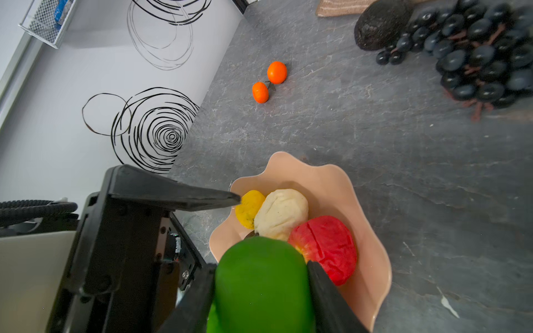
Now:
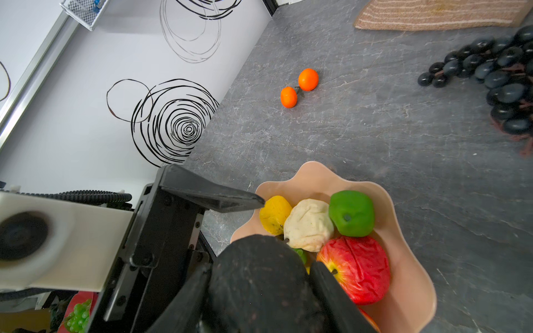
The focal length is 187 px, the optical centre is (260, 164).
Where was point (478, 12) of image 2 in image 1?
out of view
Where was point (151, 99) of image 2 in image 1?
[129, 110]
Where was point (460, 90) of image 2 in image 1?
[415, 65]
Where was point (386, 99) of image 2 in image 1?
[349, 82]
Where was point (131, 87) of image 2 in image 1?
[107, 101]
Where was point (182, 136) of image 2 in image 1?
[166, 144]
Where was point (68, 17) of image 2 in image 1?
[31, 38]
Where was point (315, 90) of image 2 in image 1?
[285, 82]
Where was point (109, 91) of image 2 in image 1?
[84, 107]
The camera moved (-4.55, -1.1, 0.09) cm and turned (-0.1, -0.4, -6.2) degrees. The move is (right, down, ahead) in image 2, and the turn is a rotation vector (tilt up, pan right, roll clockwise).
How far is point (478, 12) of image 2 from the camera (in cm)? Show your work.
Same point in image 1: out of view, so can't triangulate
Depth ≈ 26.9 cm
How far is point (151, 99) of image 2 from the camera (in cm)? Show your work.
Same point in image 1: (129, 110)
Lens distortion: small
Corrected for the turn = (129, 110) rotated by (0.1, 0.4, 6.2) degrees = (137, 96)
Parallax in x = 137 - 151 = -14 px
Pixels from centre = 137 - 260 = -123 px
Depth = (focal length * move right - pixels from centre * move ahead) / parallax = (187 * (-4.55) - (-123) * 0.09) / (-14) = (-850.85 - (-11.07)) / (-14) = -839.78 / (-14) = 60.0 cm
